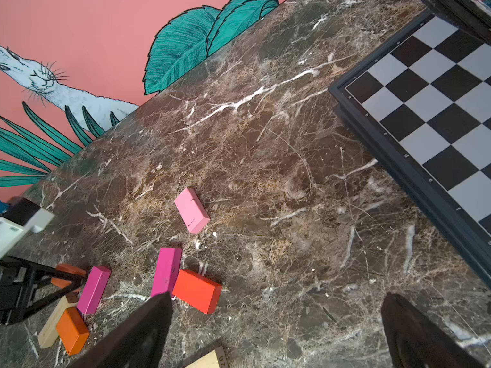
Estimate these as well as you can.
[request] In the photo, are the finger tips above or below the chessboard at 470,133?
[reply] below
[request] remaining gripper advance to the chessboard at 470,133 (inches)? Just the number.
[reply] 4.6
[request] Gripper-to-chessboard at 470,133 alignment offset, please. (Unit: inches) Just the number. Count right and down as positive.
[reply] [+6.4, -1.6]
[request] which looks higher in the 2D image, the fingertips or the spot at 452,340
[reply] the fingertips
